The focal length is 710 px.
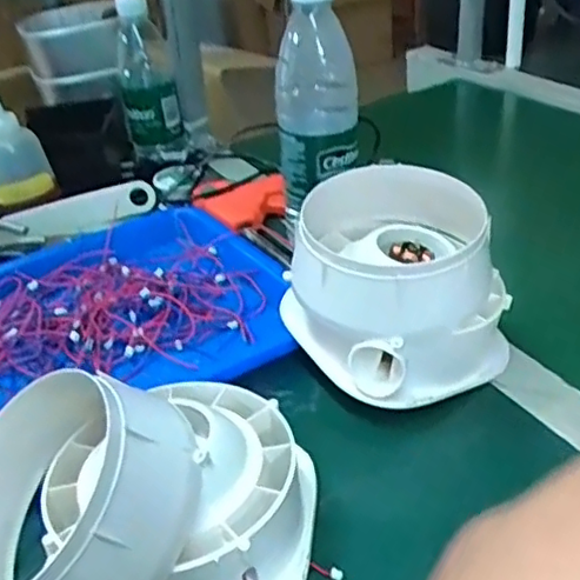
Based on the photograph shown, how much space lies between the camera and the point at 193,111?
0.841 m

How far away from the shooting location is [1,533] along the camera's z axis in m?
0.382

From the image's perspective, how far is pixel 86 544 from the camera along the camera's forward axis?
28.9 cm

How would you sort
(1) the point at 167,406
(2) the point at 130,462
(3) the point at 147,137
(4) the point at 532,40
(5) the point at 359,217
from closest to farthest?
(2) the point at 130,462, (1) the point at 167,406, (5) the point at 359,217, (3) the point at 147,137, (4) the point at 532,40

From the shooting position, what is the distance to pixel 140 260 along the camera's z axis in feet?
1.964

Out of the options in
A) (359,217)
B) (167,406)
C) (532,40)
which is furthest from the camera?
(532,40)

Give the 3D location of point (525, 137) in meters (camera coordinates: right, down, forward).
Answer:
(0.363, -0.236, 1.097)

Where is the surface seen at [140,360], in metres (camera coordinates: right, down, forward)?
(-0.108, 0.051, 0.515)

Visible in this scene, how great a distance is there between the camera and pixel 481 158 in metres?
1.135

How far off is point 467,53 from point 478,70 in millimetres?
28

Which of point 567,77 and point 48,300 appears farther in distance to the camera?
point 567,77

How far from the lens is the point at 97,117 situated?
2.420 feet

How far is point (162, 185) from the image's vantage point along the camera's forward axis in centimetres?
70.2

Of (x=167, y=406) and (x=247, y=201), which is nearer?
(x=167, y=406)

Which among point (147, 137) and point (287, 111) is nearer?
point (287, 111)

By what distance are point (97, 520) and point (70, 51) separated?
0.680 metres

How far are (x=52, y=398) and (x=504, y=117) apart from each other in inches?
35.56

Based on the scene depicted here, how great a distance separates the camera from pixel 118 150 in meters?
0.780

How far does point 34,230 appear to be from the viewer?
2.154 ft

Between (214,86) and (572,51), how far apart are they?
1.714 ft

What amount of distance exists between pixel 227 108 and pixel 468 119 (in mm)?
379

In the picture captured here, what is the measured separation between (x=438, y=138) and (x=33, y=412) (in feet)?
2.935

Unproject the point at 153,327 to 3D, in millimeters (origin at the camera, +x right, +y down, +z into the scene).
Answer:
(-100, 28, 522)
